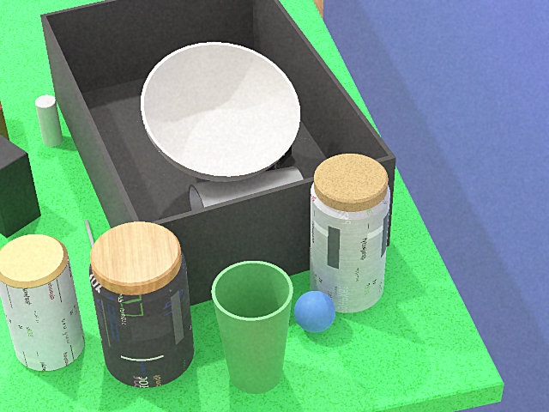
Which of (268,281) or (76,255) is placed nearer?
(268,281)

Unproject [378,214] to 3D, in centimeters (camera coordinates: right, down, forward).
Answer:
(9.4, 0.7, 102.5)

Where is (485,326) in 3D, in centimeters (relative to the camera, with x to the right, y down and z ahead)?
(34.6, 19.7, 185.7)

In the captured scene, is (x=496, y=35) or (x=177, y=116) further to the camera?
(x=496, y=35)

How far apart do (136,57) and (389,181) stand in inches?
16.04

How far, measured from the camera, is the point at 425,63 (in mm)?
1926

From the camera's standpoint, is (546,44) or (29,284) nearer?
(29,284)

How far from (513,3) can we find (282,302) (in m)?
0.695

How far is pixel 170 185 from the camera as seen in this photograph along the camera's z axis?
1246 millimetres

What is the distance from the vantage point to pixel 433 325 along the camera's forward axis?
1097 mm

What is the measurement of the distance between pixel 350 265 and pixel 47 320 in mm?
280

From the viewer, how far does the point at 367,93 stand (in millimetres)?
2322

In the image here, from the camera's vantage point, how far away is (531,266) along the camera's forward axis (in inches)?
63.76

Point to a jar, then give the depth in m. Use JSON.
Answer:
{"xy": [141, 304], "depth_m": 0.963}

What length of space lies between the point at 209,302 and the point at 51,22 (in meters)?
0.396

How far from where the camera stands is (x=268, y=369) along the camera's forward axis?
1015mm

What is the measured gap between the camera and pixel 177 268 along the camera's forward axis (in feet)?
3.194

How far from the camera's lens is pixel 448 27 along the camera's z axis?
1783 mm
